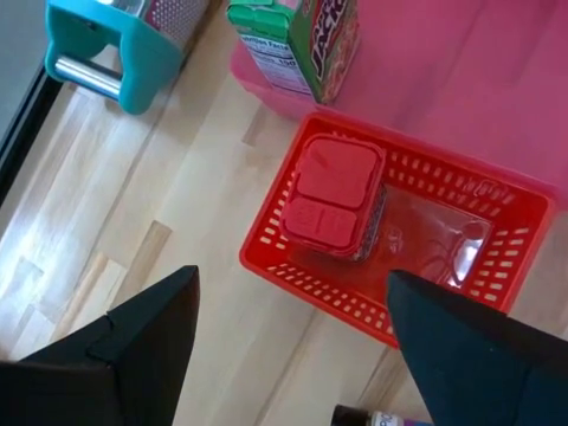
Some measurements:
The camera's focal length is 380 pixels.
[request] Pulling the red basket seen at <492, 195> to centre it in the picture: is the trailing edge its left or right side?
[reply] right
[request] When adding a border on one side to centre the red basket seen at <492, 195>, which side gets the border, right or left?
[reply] right
